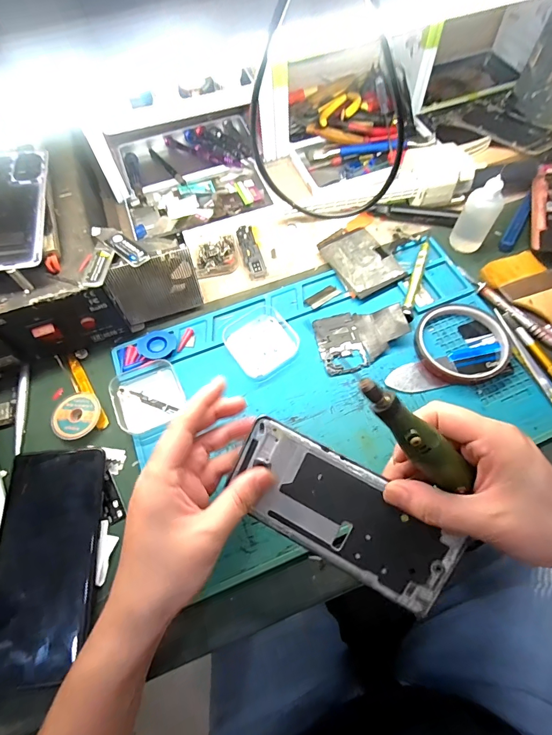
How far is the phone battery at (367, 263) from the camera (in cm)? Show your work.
Edges: (337, 232), (383, 289)
Actual span parallel to the image plane ≈ 8.3 cm
Span in the image = sqrt((383 - 337)^2 + (289 - 232)^2) = 73 px
Focal length ≈ 380 px
Depth = focal length * actual span / span in the image = 380 * 8.3 / 73 = 43.2 cm
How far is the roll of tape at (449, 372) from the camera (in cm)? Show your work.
Edges: (414, 345), (510, 345)
Actual span parallel to the image plane ≈ 9.4 cm
Span in the image = 510 - 414 = 96 px
Depth = focal length * actual span / span in the image = 380 * 9.4 / 96 = 37.2 cm
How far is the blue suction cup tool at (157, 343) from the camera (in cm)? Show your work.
Edges: (136, 344), (177, 344)
Actual span parallel to the image plane ≈ 4.2 cm
Span in the image = 177 - 136 = 41 px
Depth = focal length * actual span / span in the image = 380 * 4.2 / 41 = 38.9 cm
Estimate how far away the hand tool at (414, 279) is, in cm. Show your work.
Edges: (425, 240), (406, 316)
Actual span parallel to the image plane ≈ 8.5 cm
Span in the image = sqrt((425 - 406)^2 + (316 - 240)^2) = 78 px
Depth = focal length * actual span / span in the image = 380 * 8.5 / 78 = 41.4 cm
